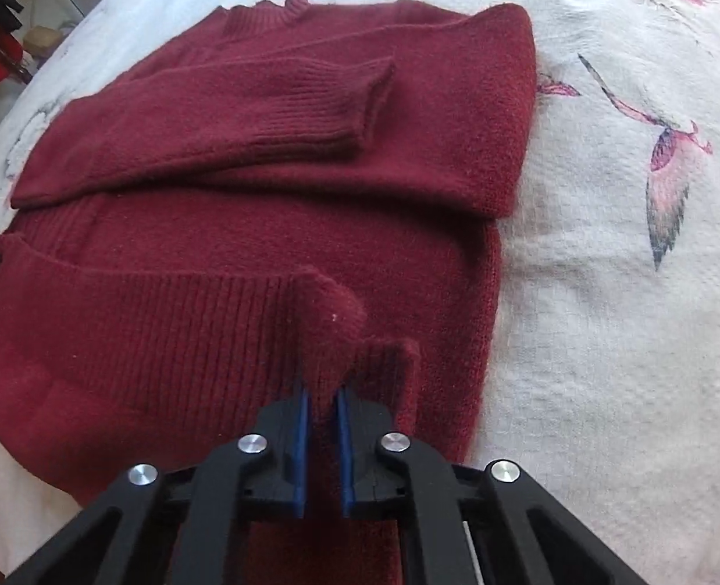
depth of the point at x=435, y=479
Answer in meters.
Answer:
It's about 0.068 meters away.
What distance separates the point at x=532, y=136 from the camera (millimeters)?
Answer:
I'd say 155 millimeters.
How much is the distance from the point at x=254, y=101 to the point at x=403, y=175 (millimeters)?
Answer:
approx 123 millimeters
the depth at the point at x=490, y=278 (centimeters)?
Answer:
Somewhere near 12.8 centimeters.
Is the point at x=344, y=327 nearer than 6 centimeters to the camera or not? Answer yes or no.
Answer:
no
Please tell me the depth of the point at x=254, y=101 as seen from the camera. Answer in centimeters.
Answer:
Somewhere near 19.7 centimeters.
